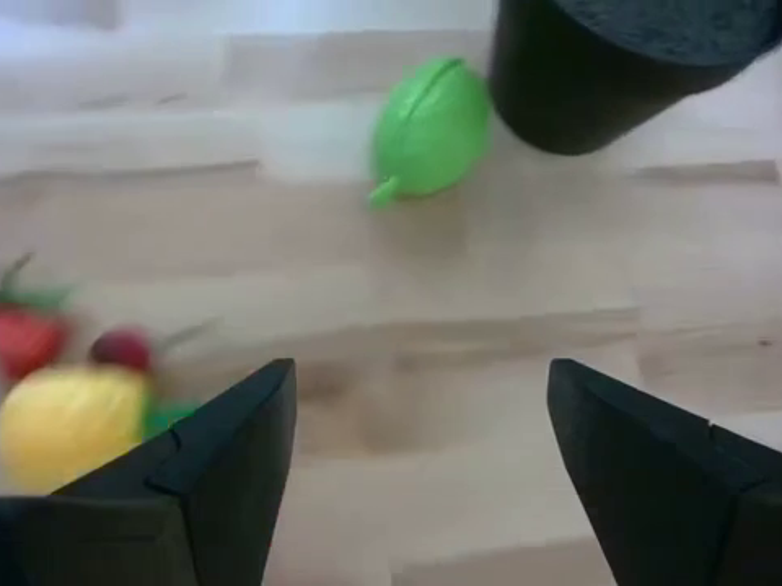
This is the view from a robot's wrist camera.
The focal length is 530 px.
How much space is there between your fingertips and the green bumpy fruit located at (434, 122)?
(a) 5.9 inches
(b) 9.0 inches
(a) 5.9 inches
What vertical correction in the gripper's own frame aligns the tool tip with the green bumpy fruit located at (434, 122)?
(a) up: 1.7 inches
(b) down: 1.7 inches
(a) up: 1.7 inches
